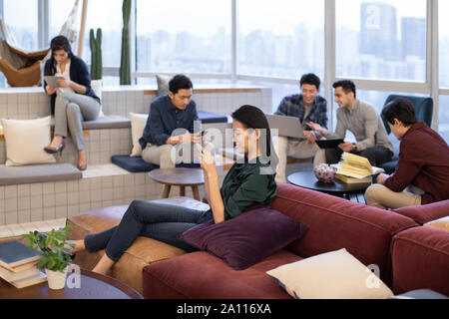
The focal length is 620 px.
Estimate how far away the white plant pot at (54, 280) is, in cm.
242.6
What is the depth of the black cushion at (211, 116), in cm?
605.9
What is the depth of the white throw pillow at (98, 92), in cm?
603.3
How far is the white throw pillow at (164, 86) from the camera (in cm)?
627.3
